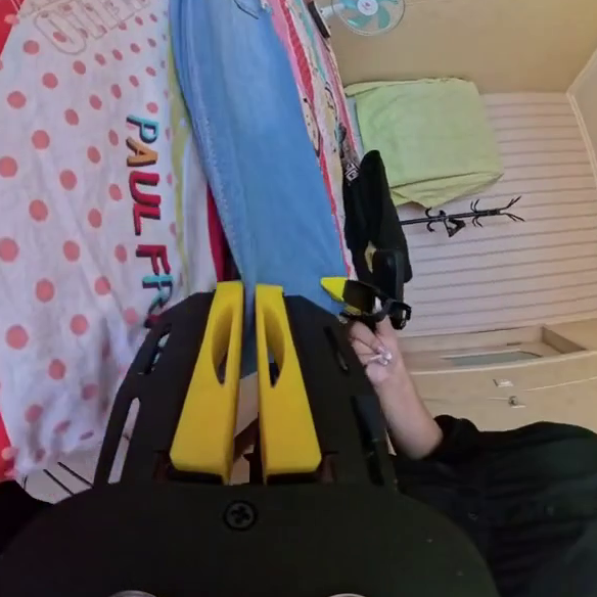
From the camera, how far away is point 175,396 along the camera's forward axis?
0.072 m

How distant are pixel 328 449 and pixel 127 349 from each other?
10.6cm

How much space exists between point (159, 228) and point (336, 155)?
2.477 ft

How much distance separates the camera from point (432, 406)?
130.3 cm

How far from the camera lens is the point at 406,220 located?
224.0cm

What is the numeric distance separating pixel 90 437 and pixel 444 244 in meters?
2.599

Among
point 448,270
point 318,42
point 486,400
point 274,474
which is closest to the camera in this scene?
point 274,474

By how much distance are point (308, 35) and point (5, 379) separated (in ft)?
3.801

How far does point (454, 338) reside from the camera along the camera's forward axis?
2.396m

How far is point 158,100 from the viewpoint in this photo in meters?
0.136

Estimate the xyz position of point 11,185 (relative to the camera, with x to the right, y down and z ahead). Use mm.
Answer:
(-95, -39, 61)

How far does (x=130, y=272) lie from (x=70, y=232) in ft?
0.117

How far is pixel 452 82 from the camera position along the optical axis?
173.0 centimetres

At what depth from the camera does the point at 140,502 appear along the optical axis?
43mm

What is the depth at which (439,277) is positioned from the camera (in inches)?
92.92

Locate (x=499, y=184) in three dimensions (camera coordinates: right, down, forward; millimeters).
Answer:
(1690, -901, 1986)

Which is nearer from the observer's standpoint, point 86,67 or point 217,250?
point 86,67

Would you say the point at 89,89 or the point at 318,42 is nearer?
the point at 89,89

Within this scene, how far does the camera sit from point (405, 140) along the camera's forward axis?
1.876 m

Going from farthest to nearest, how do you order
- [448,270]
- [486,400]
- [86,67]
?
[448,270], [486,400], [86,67]

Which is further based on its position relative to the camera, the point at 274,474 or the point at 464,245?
the point at 464,245

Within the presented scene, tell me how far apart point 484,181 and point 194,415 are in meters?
2.497

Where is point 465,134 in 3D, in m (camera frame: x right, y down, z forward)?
(1.306, -1.198, 1.797)
